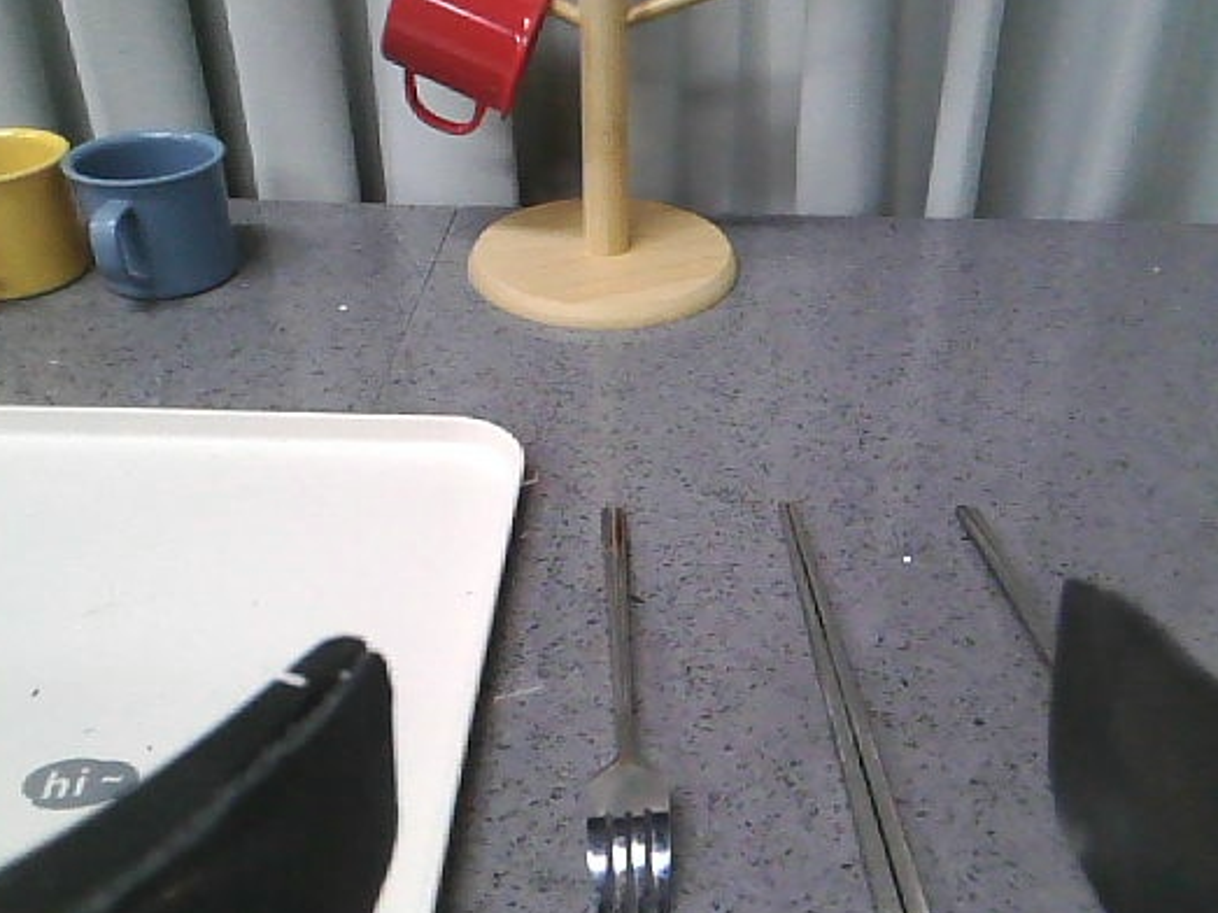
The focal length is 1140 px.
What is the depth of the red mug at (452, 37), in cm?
53.1
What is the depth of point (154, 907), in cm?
7.1
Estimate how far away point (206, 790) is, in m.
0.084
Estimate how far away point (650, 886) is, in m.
0.320
